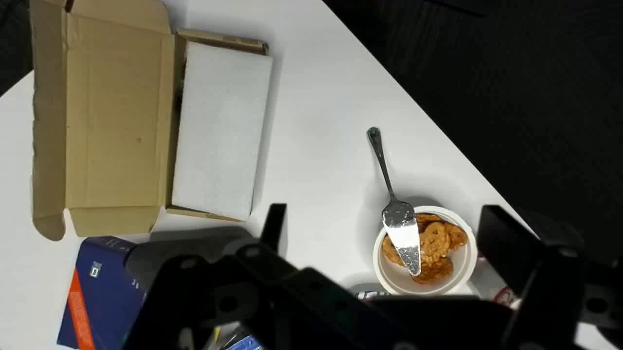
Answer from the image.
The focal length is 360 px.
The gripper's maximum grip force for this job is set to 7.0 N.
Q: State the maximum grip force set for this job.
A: The maximum grip force is 7.0 N.
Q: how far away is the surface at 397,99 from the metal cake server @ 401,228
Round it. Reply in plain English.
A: About 20 cm.
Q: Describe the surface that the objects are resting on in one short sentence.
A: The objects are resting on a plain white tabletop.
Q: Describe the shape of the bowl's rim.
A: Round, like a circle
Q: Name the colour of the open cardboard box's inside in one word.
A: Brown
